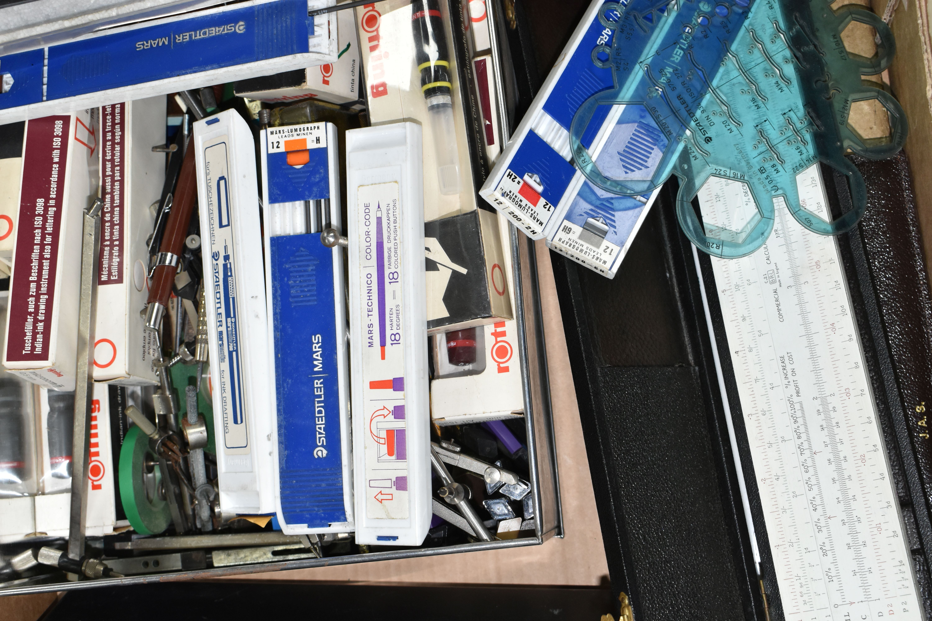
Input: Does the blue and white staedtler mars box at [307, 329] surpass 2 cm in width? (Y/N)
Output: Y
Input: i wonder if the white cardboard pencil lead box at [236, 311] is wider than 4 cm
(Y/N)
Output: N
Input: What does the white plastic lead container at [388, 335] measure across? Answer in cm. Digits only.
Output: 3.0
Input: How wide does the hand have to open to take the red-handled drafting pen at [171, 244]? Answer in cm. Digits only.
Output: 0.9
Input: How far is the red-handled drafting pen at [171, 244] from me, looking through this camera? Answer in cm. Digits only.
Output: 37.2
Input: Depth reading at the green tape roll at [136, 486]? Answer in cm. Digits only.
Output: 37.0
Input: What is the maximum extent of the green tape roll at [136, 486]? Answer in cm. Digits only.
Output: 4.8
